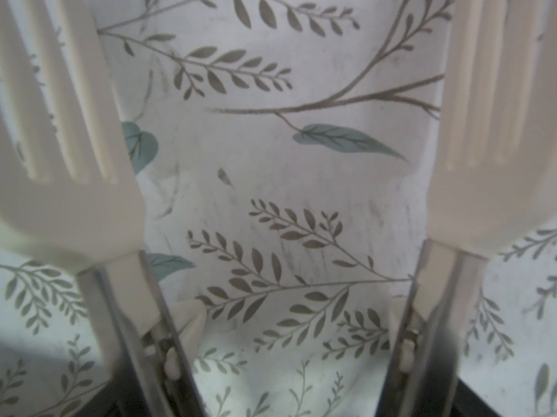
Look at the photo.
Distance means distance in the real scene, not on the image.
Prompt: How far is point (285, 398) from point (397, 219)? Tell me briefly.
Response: About 3.0 inches apart.

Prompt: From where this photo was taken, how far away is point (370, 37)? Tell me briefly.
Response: 3.6 inches from the camera.

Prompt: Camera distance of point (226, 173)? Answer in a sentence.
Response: I'd say 3.8 inches.

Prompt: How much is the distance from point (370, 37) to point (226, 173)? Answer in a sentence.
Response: I get 2.8 inches.

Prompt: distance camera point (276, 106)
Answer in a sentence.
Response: That's 3.7 inches.

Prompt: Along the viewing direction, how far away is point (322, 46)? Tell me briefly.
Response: 3.6 inches or so.

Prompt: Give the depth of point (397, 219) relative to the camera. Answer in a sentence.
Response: That's 3.8 inches.

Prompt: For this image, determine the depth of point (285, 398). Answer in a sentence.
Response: I'd say 4.0 inches.

